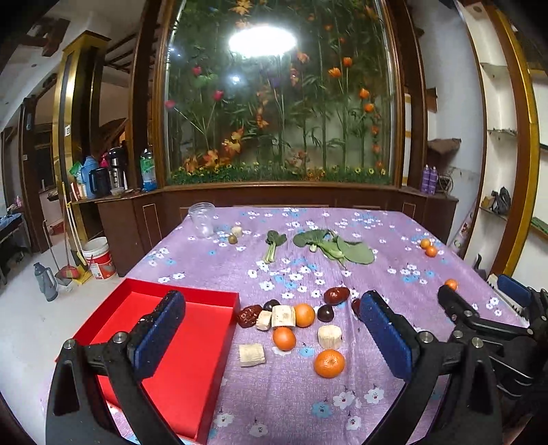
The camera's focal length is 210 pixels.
Checking: how far is the spot at pixel (271, 121) from my camera right now in cm? Reply in plain English.
=> Somewhere near 130.3 cm.
Checking: how far is the purple floral tablecloth at (394, 267) from my camera right now in cm? Reply in plain English.
=> Somewhere near 42.6 cm.
Checking: how far is the red rectangular tray at (192, 342) from my camera right now in cm? Reply in plain English.
=> Somewhere near 25.3 cm.
Checking: how far is the spot at pixel (382, 132) from my camera right now in cm? Reply in plain English.
=> Somewhere near 132.8 cm.
Checking: how far is the spot at pixel (129, 187) from my camera right now in cm? Reply in plain English.
=> Somewhere near 144.4 cm.
Checking: how far is the spot at pixel (403, 110) from my camera right now in cm? Reply in plain English.
=> Somewhere near 116.9 cm.
What is the distance between the camera and the spot at pixel (163, 107) in cm? Reply in plain English.
=> About 121.5 cm from the camera.
